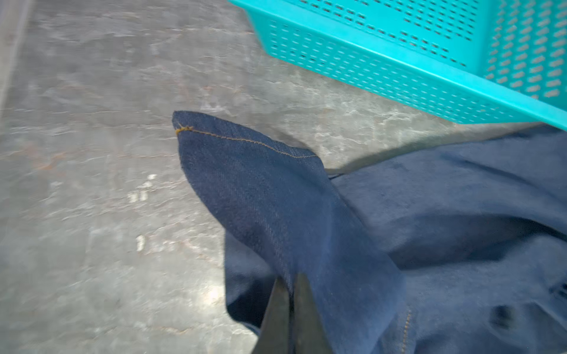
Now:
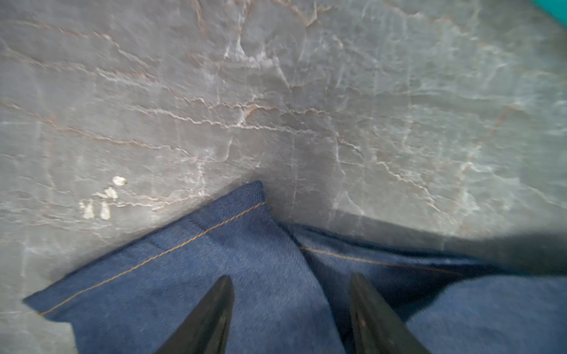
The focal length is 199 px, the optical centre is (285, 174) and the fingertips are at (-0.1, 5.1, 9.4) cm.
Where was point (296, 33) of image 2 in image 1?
[231, 96]
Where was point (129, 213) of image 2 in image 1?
[157, 193]
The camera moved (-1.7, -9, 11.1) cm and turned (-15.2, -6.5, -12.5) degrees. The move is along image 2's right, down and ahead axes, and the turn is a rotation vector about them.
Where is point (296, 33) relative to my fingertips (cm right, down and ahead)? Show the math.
Match in image 1: (231, 96)
Lens distortion: small, but non-square pixels can throw off triangulation
Depth ≈ 9.8 cm
Right of the camera ≈ 0.5 cm
Down from the camera ≈ -6.5 cm
From the fingertips = (right, down, depth) - fingertips = (0.5, -6.5, 9.8) - (-0.1, 5.1, 9.4) = (0.6, -11.6, 0.4) cm
Between the fingers? no
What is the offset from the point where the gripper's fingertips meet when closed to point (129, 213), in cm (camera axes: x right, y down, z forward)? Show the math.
Match in image 1: (157, 193)
Lens distortion: small
With the camera's turn undone = (157, 193) rotated by (15.2, 6.5, 12.5) degrees = (188, 116)
Disparity in y = 116 - 213 = -97 px
Pixels from centre = 116 - 174 = -58 px
Depth = (focal length × move down - pixels from centre × move ahead) / disparity = (199 × (-9) - (-58) × 11.1) / (-97) = (-1791 - (-643.8)) / (-97) = -1147.2 / (-97) = 11.8 cm
Right of the camera = (x - centre x) × depth / focal length = (129 - 285) × 11.8 / 199 = -9.3 cm
Down from the camera = (y - centre y) × depth / focal length = (213 - 174) × 11.8 / 199 = 2.3 cm
From the fingertips = (right, down, depth) - fingertips = (-9.3, 2.3, 11.8) - (-0.1, 5.1, 9.4) = (-9.2, -2.8, 2.4) cm
Between the fingers? no
